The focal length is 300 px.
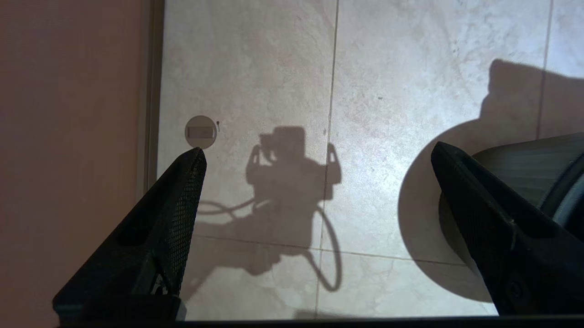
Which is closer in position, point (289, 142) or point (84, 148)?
point (84, 148)

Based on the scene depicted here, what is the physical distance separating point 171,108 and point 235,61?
0.463 feet

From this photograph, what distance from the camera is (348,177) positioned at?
479 millimetres

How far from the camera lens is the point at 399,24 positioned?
458 mm

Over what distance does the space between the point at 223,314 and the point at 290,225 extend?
20.4cm

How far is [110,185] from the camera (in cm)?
42.3

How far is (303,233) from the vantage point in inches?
19.46

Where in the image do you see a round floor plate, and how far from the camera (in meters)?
(200, 131), 0.516 meters

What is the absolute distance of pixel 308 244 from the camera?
494mm

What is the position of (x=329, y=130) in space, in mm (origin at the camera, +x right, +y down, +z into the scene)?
(61, -63, 481)

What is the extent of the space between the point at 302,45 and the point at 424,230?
35.5 centimetres

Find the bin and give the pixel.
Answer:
[538,150]

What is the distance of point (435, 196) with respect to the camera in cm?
46.0

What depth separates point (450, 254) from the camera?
45.9cm

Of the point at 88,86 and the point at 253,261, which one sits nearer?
the point at 88,86

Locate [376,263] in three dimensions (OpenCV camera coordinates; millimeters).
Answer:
(135, 152, 477)

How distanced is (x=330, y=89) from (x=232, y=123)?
173 mm

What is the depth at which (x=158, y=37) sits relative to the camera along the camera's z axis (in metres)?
0.511
